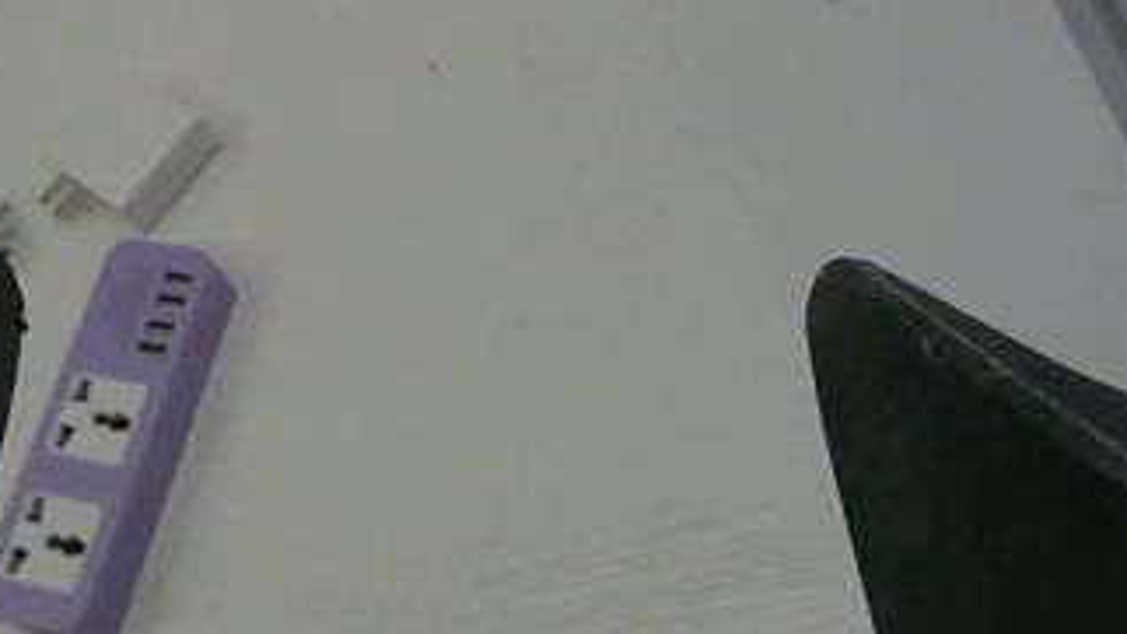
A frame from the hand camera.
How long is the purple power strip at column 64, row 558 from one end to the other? 0.157 m
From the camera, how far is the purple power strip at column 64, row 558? 0.512 m
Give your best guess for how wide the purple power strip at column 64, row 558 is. 0.054 m
